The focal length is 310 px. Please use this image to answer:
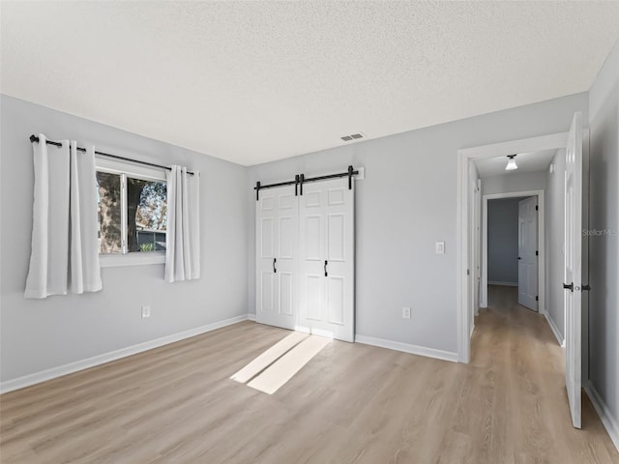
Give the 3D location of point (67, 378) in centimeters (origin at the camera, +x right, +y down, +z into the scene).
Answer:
(-226, 136, 284)

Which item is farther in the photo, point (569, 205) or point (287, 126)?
point (287, 126)

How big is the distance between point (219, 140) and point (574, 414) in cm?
414

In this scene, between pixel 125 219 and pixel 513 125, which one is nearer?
pixel 513 125

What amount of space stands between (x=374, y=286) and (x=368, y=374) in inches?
43.3

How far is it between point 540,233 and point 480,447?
186 inches

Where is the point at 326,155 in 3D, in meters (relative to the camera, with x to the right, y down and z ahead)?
(0.23, -1.05, 4.17)

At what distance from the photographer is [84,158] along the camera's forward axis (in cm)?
303

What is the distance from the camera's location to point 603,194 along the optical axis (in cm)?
221

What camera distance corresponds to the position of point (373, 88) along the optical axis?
2549 mm

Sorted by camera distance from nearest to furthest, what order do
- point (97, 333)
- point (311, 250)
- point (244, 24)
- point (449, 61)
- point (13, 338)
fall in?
point (244, 24)
point (449, 61)
point (13, 338)
point (97, 333)
point (311, 250)

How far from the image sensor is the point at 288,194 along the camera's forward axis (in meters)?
4.49

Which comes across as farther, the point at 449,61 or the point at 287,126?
the point at 287,126

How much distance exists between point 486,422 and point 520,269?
4.92 m

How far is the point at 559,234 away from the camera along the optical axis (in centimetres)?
419

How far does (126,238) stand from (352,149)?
2.92 meters

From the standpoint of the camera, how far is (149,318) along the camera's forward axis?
365 centimetres

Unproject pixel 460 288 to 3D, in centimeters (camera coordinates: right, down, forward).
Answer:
(156, 58, 315)

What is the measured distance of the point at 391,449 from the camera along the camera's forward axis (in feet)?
6.08

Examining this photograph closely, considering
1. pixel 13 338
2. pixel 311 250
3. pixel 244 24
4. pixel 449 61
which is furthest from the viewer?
pixel 311 250

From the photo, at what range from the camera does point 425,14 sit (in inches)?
67.6

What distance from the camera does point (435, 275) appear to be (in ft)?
10.9

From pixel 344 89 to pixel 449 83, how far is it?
0.84 meters
